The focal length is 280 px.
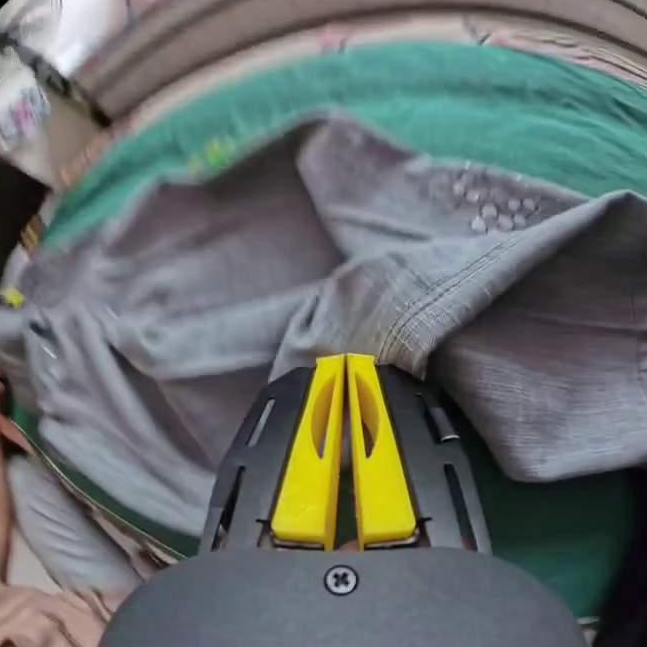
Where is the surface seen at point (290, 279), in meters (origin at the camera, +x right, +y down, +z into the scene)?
(-0.029, -0.040, 0.252)

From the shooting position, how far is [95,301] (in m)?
0.31

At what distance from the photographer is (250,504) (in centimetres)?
6.0

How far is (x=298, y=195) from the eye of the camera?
0.27 meters

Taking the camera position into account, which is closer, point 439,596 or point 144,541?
point 439,596

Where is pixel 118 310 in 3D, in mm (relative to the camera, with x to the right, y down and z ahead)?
(-250, -24, 300)

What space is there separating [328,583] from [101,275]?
450mm

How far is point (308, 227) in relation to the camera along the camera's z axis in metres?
0.26

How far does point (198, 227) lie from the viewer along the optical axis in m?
0.31

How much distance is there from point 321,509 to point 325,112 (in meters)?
0.28

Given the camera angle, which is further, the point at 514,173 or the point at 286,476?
the point at 514,173

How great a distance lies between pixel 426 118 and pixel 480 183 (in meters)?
0.12

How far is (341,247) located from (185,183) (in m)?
0.22

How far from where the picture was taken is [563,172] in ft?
0.66

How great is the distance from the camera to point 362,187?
0.720 feet

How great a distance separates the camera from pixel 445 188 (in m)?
0.22

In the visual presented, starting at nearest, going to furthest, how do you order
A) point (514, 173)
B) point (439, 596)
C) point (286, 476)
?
point (439, 596)
point (286, 476)
point (514, 173)

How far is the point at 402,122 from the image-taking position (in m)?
0.27

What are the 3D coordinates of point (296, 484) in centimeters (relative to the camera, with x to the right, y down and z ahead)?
(-0.8, 4.1, 6.5)

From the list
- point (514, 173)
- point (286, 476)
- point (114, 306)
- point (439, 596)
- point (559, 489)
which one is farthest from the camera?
point (114, 306)

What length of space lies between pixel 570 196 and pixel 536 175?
0.130 ft

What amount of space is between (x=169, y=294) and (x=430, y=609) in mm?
337

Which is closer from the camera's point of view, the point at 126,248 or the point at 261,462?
the point at 261,462
